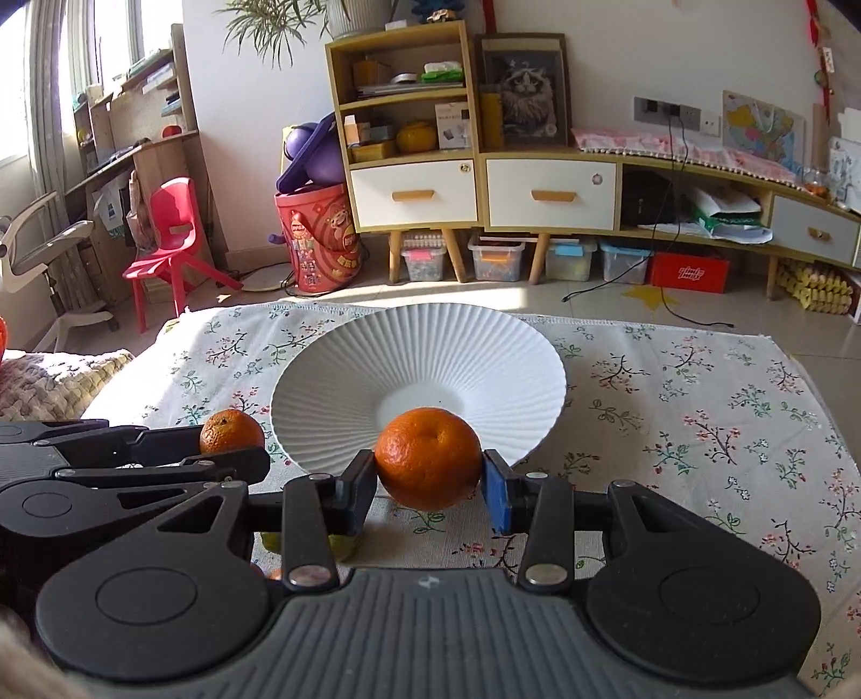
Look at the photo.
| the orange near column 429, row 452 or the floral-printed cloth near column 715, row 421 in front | orange |
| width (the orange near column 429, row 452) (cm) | 3.5 |
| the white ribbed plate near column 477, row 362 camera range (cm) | 32.0 |
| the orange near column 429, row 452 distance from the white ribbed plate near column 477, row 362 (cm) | 19.8 |
